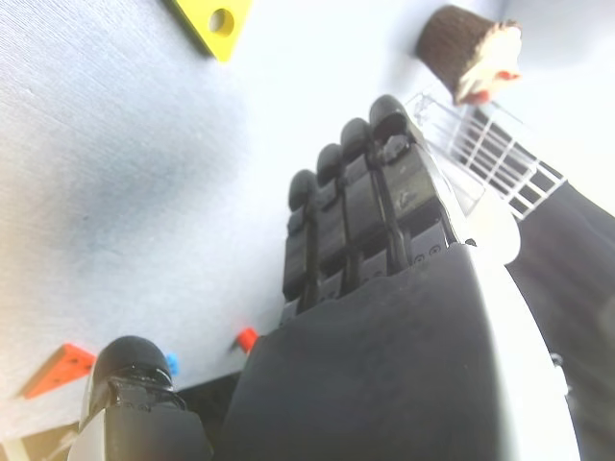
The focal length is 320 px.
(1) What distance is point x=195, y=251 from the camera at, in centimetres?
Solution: The depth is 25.1 centimetres.
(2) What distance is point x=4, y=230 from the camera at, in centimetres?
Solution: The depth is 14.1 centimetres.
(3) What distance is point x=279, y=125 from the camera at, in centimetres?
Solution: The depth is 21.6 centimetres.
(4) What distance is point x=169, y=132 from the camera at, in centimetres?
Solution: The depth is 16.4 centimetres.
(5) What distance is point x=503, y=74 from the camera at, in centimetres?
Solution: The depth is 23.1 centimetres.
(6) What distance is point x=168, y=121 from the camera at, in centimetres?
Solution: The depth is 16.0 centimetres.
